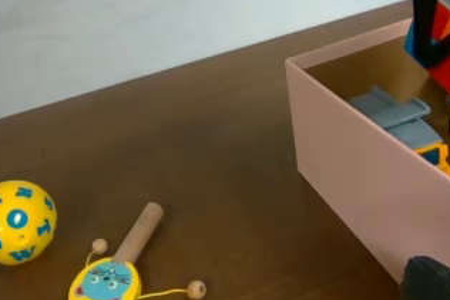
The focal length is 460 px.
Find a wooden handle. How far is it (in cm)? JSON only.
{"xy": [144, 226], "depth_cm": 35.0}
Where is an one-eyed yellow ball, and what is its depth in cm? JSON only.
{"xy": [14, 211], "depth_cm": 33.1}
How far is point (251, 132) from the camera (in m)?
0.45
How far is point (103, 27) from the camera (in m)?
0.59
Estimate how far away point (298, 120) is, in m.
0.34
